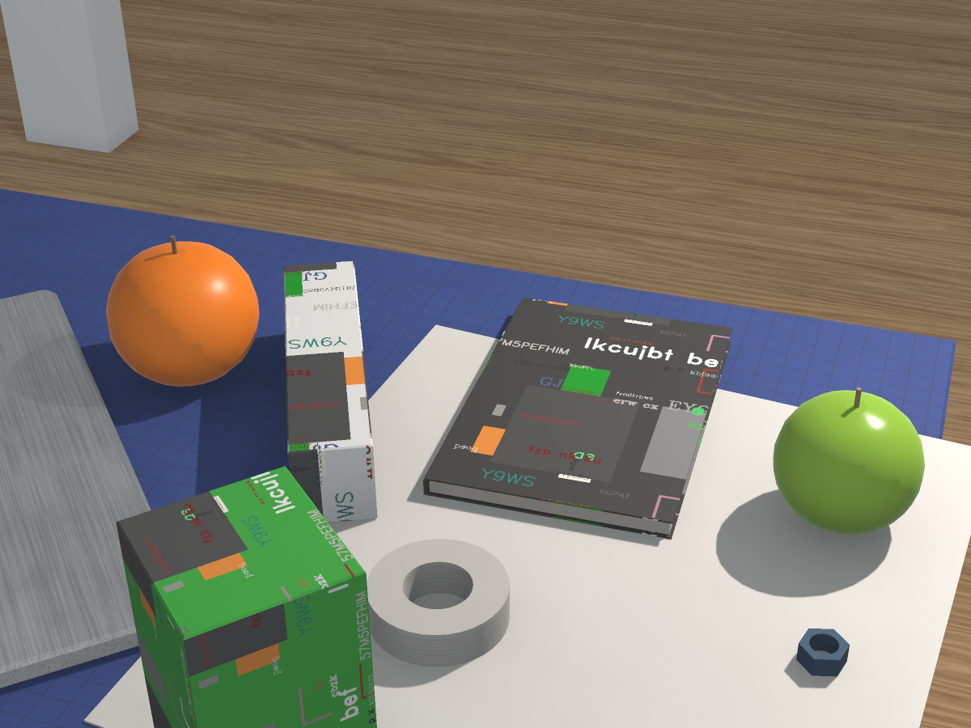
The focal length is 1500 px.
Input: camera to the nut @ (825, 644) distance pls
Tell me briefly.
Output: The nut @ (825, 644) sits about 66.3 centimeters away.
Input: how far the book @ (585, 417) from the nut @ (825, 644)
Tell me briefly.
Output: It's about 19.3 centimeters.
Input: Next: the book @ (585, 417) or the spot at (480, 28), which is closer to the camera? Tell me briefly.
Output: Closer: the book @ (585, 417)
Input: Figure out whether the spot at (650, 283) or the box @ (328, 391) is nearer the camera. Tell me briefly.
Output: The box @ (328, 391) is nearer.
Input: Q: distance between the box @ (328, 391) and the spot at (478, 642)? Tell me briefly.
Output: Estimated: 16.7 centimeters.
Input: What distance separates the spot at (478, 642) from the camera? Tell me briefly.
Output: Roughly 66.0 centimeters from the viewpoint.
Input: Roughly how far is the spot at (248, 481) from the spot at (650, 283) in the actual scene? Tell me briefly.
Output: About 200.4 centimeters.
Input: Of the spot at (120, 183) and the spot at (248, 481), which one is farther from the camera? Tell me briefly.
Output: The spot at (120, 183) sits farther back.
